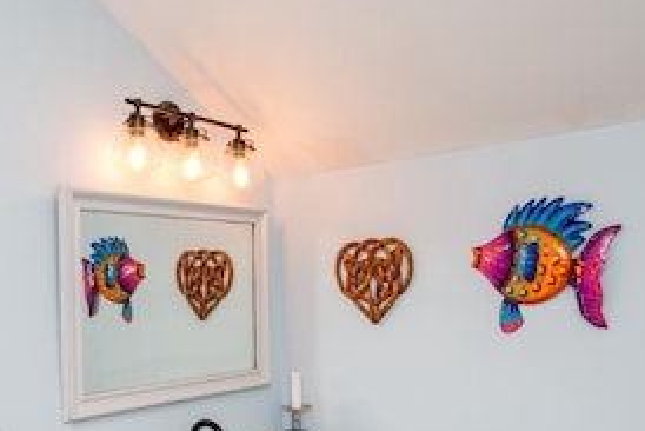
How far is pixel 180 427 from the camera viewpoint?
2.27 meters

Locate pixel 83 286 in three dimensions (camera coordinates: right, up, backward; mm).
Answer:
(-663, -194, -2000)

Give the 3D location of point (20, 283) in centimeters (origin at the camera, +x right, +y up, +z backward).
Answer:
(-78, -17, -185)

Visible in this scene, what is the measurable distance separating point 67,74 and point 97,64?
120mm

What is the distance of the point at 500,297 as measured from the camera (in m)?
2.34

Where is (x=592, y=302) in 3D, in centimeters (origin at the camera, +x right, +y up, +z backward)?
(74, -25, -219)

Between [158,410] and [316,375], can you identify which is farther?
[316,375]

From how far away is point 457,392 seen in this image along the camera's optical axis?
7.86 ft

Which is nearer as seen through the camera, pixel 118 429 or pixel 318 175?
pixel 118 429

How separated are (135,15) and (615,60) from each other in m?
1.30

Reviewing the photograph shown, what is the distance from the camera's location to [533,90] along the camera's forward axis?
2186 mm

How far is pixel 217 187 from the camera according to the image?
8.36ft

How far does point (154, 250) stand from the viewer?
2257 mm

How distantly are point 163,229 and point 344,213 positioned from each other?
666 mm

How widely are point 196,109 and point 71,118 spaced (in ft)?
1.76

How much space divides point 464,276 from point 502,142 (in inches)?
16.4

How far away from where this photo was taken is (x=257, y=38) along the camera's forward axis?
2216 millimetres

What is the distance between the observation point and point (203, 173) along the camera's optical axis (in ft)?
8.08

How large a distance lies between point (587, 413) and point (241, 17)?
4.85ft

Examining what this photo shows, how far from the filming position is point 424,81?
223 cm

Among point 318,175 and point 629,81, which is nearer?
point 629,81
